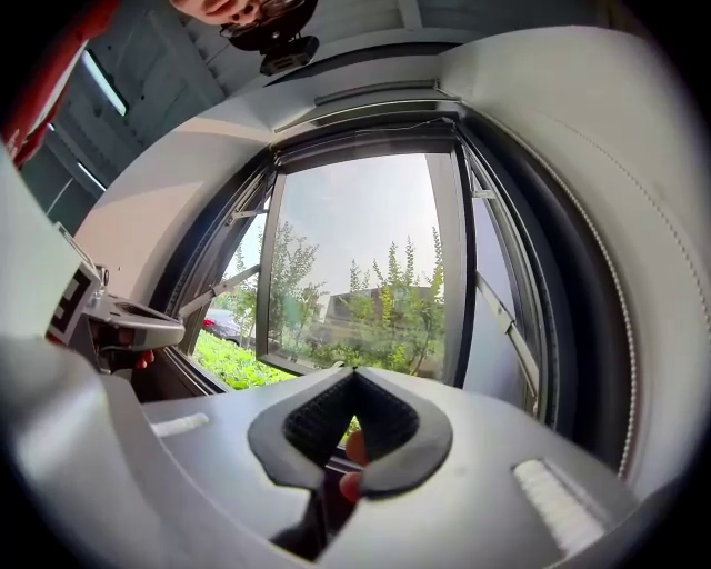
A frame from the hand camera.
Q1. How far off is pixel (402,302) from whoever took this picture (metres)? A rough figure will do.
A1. I'd say 0.48 m.

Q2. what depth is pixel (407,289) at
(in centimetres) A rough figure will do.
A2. Close to 47 cm.

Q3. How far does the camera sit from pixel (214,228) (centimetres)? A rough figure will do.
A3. I'd say 38 cm.

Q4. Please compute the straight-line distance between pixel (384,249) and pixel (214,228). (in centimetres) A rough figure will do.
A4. That's roughly 50 cm.

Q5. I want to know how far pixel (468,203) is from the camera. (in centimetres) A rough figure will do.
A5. Close to 38 cm.

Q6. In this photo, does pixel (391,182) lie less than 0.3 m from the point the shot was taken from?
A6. no

